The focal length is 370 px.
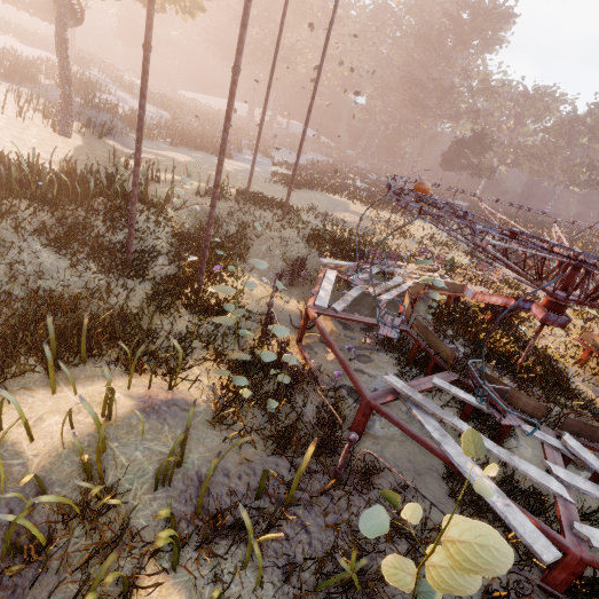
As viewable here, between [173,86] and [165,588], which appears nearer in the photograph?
[165,588]

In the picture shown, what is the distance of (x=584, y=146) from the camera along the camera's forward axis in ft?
178

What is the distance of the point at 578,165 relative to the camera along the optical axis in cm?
5160

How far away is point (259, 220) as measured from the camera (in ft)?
50.5

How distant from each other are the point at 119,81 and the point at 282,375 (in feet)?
155

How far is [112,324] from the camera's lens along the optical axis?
7.63 metres

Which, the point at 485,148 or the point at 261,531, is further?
the point at 485,148

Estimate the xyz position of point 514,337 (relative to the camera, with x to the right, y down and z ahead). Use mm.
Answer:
(6706, 1140, 11808)

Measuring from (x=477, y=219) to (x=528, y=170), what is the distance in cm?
3321

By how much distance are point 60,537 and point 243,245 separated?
1105 cm

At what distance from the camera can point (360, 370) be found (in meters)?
8.85

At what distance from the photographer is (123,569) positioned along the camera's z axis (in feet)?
13.8

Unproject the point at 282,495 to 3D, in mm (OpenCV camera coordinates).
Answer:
(-265, 2847, 5573)

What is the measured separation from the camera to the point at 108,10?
68285mm

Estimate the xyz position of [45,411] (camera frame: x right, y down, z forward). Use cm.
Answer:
(-399, 174, 574)

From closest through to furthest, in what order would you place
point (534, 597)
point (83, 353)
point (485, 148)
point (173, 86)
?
1. point (534, 597)
2. point (83, 353)
3. point (485, 148)
4. point (173, 86)

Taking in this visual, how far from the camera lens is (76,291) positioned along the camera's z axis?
8.86 m

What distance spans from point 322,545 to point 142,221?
10.2 m

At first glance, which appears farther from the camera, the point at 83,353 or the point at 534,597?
the point at 83,353

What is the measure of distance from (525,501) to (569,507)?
130 centimetres

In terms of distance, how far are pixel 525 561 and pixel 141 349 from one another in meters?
6.66

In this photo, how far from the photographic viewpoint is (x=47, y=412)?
18.8 feet

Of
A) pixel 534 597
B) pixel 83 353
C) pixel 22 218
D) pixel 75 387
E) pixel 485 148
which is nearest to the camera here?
pixel 534 597
